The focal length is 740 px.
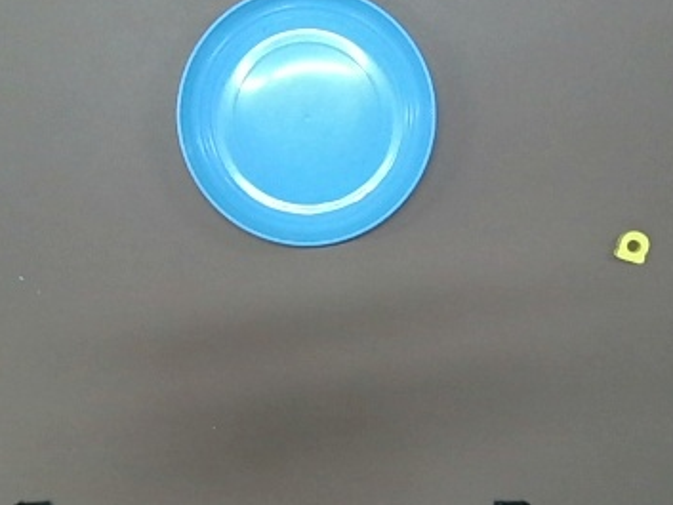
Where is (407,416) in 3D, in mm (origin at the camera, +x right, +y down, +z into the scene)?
(59, 138, 629)

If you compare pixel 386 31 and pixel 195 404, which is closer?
pixel 386 31

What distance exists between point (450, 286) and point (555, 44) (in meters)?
0.211

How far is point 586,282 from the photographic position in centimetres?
61.5

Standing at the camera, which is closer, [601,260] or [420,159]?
[420,159]

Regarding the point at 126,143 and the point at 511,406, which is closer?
the point at 126,143

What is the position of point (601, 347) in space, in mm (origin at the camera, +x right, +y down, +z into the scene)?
(222, 80, 623)

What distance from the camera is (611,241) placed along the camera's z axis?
610 millimetres

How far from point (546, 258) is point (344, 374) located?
19.3 cm

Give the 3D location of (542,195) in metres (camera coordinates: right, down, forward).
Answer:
(0.167, -0.047, 0.603)

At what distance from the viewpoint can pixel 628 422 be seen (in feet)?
2.079

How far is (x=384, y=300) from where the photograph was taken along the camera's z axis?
61.3 centimetres

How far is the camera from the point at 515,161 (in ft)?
1.963

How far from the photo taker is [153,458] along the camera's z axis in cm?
63.0

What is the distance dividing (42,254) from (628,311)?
0.487 metres

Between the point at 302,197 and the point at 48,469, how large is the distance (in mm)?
321

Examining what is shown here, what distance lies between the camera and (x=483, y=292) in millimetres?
614

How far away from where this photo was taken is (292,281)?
2.000ft

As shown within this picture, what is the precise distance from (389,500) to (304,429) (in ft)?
0.320

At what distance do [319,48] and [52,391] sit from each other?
14.20 inches

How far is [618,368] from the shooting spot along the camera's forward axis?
2.055 feet
